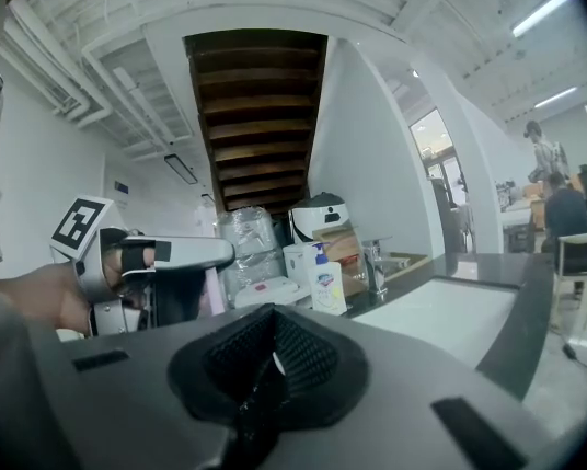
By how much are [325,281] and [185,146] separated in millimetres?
3033

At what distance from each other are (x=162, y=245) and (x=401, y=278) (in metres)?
0.71

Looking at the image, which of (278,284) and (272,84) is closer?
(278,284)

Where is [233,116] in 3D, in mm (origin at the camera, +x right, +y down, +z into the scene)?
(-609, -1228, 1411)

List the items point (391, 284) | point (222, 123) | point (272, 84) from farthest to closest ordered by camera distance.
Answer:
point (222, 123)
point (272, 84)
point (391, 284)

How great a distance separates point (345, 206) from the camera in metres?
1.64

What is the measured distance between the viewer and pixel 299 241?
61.90 inches

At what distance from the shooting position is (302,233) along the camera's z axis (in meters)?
1.53

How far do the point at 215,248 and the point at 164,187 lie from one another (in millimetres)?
3618

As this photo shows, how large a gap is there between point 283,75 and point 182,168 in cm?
219.6

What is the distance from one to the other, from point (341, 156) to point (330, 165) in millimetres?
230

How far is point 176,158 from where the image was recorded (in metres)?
2.02

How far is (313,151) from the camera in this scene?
2.06 metres

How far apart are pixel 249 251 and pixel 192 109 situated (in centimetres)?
169.3

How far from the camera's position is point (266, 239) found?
58.16 inches

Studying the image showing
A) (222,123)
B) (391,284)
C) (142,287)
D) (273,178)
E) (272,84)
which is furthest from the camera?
(273,178)

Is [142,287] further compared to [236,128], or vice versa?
[236,128]

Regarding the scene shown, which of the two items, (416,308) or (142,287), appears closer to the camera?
(142,287)

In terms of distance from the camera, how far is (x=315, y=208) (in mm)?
1487

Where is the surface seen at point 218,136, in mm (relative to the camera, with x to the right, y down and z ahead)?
(-783, -1038, 1467)

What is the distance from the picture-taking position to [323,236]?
1265mm

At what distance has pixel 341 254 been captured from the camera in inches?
48.80

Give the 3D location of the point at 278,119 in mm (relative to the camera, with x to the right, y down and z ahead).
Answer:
(-155, -1308, 1629)
